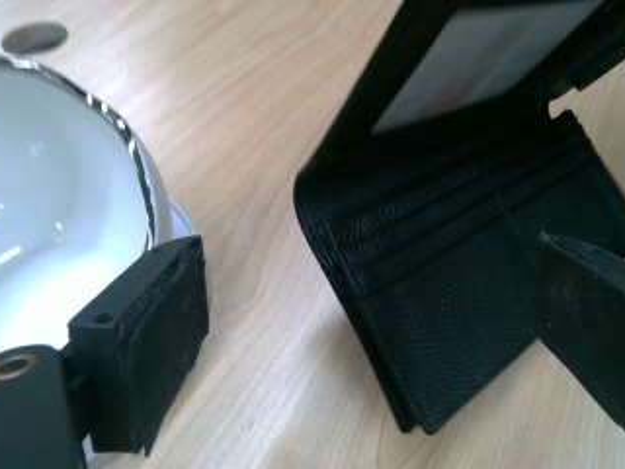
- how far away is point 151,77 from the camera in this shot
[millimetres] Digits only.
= 325
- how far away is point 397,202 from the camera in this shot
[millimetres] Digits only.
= 173
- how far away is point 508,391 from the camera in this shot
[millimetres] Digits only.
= 193
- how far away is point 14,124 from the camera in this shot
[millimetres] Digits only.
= 174
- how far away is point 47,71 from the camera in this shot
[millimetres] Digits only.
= 163
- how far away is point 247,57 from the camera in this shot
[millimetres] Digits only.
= 341
